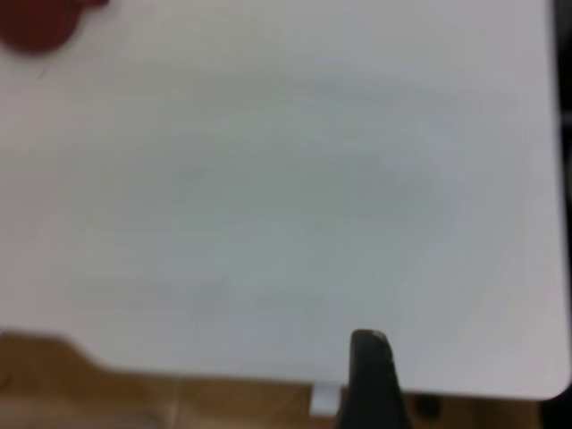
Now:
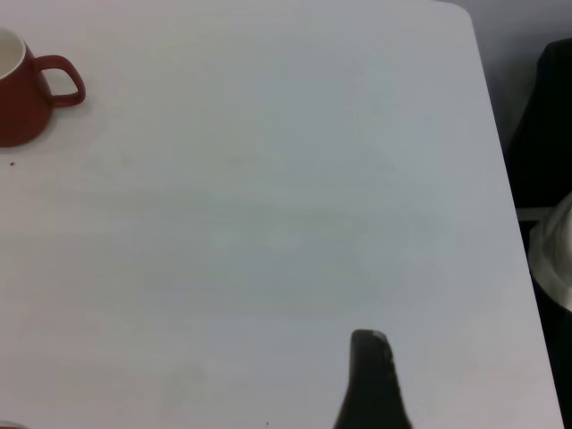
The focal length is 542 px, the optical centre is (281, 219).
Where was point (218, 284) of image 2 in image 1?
[246, 200]
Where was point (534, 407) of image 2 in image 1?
[552, 326]
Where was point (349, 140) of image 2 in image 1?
[386, 45]
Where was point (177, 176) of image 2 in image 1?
[204, 85]
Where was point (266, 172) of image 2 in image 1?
[296, 82]
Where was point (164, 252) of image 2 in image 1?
[193, 166]
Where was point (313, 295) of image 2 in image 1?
[339, 212]
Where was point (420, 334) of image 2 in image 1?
[444, 253]
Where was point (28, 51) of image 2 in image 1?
out of view
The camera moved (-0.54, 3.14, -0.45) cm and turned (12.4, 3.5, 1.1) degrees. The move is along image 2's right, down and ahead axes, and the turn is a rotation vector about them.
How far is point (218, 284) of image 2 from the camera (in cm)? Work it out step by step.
Same point in image 1: (246, 200)
Lens distortion: small
Without the rotation = (246, 200) rotated by (-12.4, -3.5, -1.1) degrees = (212, 320)
Shift in y = 320 - 284 = 36 px
Pixels from centre = 320 - 219 = 101 px
Depth = (focal length * move down - pixels from centre * move ahead) / shift = (542 * 3.14 - 101 * (-0.45)) / 36 = (1701.88 - (-45.45)) / 36 = 1747.33 / 36 = 48.5 cm
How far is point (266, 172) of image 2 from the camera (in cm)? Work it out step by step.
Same point in image 1: (296, 82)
Lens distortion: small
Without the rotation = (296, 82) rotated by (-12.4, -3.5, -1.1) degrees = (261, 202)
Shift in y = 202 - 172 = 30 px
Pixels from centre = 202 - 219 = -17 px
Depth = (focal length * move down - pixels from centre * move ahead) / shift = (542 * 3.14 - (-17) * (-0.45)) / 30 = (1701.88 - 7.65) / 30 = 1694.23 / 30 = 56.5 cm
